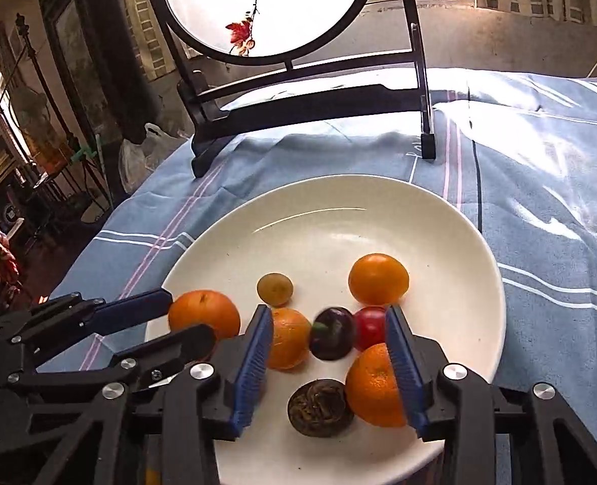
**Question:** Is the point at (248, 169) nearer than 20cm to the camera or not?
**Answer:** No.

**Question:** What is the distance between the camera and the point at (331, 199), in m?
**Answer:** 0.276

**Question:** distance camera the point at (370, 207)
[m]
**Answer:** 0.257

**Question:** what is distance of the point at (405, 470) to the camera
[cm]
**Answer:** 10.6

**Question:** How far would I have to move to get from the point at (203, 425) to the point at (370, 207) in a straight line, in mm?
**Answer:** 223

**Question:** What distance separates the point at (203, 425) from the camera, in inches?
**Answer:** 2.5

